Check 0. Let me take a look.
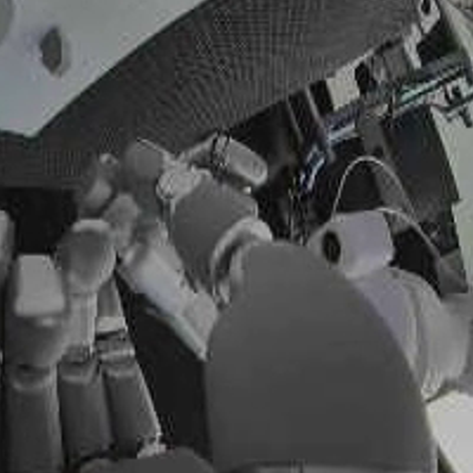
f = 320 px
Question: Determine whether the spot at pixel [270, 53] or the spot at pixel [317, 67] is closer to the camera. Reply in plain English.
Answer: Looks like the spot at pixel [270, 53].

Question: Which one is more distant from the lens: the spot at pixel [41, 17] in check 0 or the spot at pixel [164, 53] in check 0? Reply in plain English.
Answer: My answer is the spot at pixel [164, 53] in check 0.

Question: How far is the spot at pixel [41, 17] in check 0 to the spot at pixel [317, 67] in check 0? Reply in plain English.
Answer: Approximately 0.494m.

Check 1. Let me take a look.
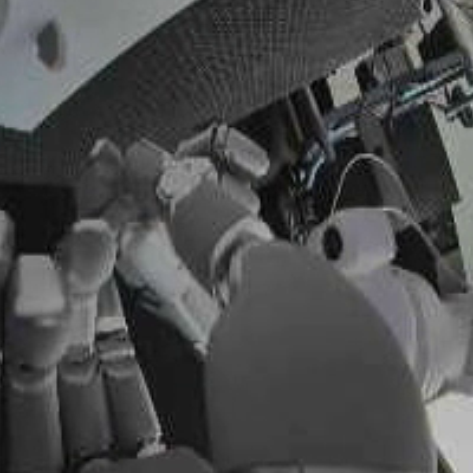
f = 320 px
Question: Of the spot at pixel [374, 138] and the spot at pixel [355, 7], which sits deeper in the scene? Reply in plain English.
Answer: The more distant is the spot at pixel [374, 138].

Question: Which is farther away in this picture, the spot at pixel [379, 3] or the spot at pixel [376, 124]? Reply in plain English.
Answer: the spot at pixel [376, 124]

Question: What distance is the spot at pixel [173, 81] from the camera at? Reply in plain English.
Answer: Depth: 0.366m.

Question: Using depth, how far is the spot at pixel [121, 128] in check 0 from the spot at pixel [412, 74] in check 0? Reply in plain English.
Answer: Roughly 0.995m.

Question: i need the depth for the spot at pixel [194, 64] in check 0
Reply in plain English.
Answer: 0.350m.

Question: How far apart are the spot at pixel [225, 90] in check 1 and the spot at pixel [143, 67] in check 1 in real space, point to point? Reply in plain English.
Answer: I get 0.199m.

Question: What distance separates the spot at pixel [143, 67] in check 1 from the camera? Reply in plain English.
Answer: The depth is 0.303m.

